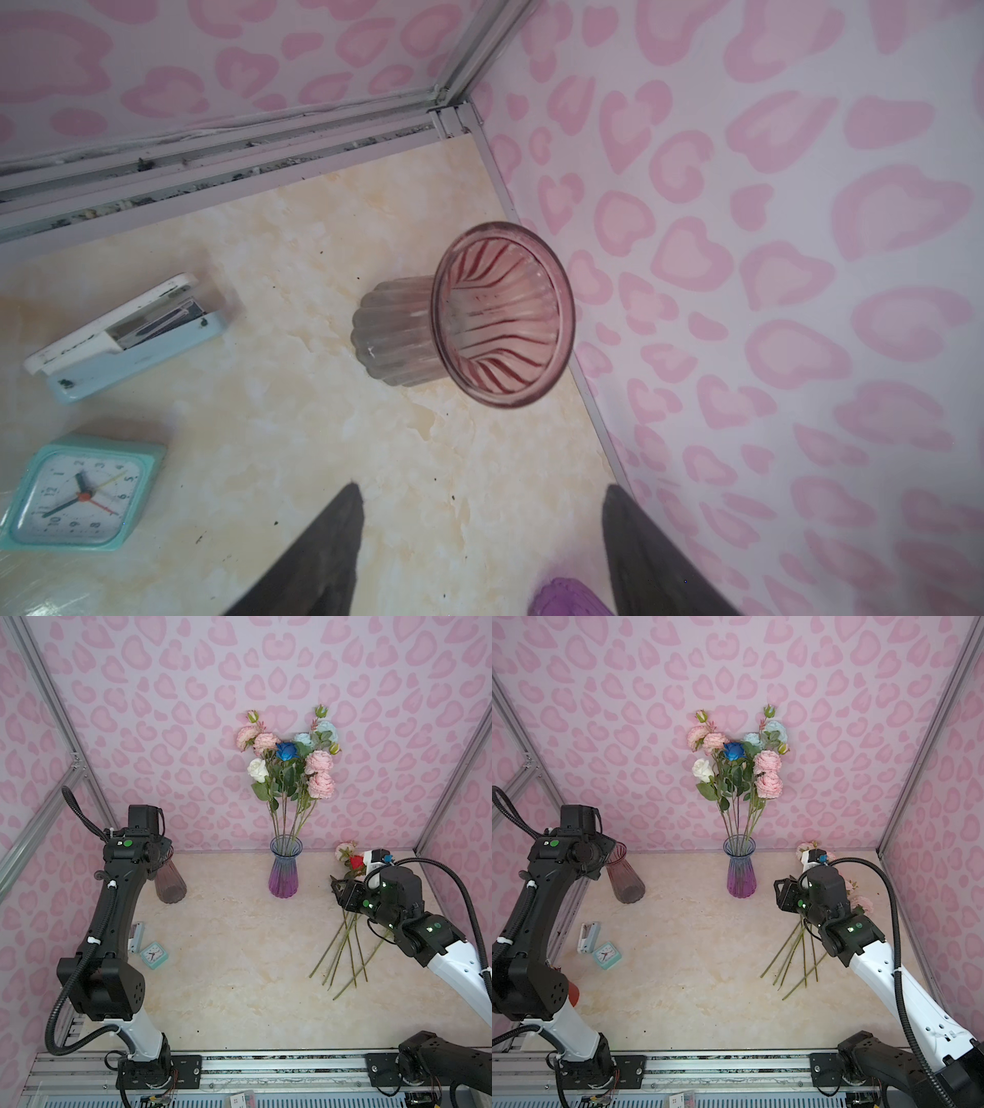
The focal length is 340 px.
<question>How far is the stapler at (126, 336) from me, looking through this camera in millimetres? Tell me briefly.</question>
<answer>The stapler at (126, 336) sits about 246 mm away.</answer>
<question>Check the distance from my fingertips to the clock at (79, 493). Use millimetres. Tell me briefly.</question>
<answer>The clock at (79, 493) is 303 mm away.</answer>
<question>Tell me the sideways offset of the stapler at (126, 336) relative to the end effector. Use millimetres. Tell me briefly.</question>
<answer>Something like 249 mm left.</answer>
